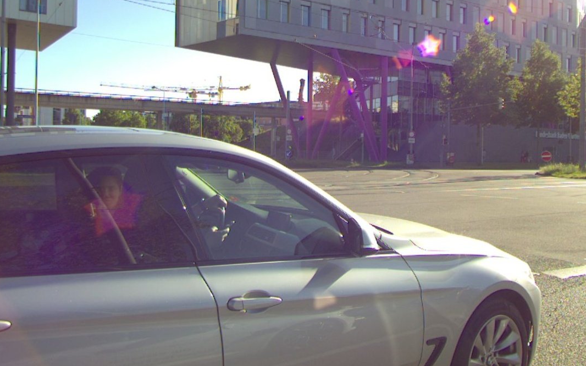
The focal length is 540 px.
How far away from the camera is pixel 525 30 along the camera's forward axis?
79972 millimetres

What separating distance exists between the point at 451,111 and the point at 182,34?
2892 centimetres

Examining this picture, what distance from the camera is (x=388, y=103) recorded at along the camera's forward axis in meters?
69.3

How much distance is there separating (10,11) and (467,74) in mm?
42263

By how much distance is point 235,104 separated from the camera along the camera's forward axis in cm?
7578

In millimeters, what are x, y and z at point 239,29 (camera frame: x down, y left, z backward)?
(-14136, 5129, -50924)

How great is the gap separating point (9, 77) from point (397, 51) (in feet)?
139

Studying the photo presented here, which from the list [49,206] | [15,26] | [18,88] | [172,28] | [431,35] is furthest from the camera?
[431,35]

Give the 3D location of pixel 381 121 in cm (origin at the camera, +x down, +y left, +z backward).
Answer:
(-694, -1011, -6336)

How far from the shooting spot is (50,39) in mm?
47633

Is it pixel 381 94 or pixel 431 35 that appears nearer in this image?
pixel 381 94

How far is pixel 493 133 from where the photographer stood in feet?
250

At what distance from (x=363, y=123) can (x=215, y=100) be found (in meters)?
22.8

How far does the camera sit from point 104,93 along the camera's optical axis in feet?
222

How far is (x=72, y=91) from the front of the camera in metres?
65.0

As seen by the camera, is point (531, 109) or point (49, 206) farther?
point (531, 109)

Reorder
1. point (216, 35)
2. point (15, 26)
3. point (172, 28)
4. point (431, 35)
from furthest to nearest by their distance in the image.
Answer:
point (431, 35) > point (172, 28) > point (216, 35) > point (15, 26)

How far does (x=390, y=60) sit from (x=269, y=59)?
15.0 metres

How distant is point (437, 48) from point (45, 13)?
4706cm

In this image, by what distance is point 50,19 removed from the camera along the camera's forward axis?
40339 millimetres

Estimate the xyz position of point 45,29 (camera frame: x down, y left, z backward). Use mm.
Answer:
(-12407, 20896, -43489)

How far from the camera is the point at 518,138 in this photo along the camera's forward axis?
80083mm

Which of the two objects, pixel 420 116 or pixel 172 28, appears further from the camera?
pixel 420 116
